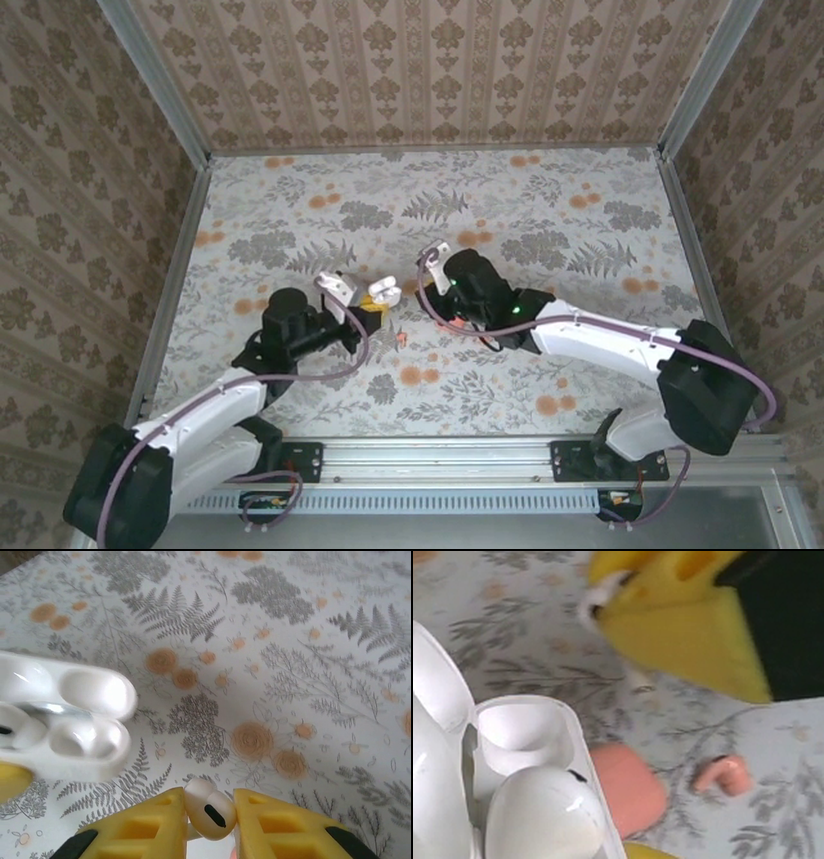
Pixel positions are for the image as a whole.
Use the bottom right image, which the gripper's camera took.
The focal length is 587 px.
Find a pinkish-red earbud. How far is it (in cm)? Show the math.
Location: (721, 775)
Endpoints: (695, 776), (749, 776)
Size in pixels = 749 − 695 = 54 px
True size ≈ 2.8 cm
Depth = focal length × true size ÷ size in pixels = 587 × 2.8 ÷ 54 = 30.4 cm
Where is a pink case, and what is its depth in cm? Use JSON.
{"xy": [628, 784], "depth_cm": 26.6}
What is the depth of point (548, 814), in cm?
7.0
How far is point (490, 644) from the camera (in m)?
0.351
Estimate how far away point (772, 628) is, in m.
0.116
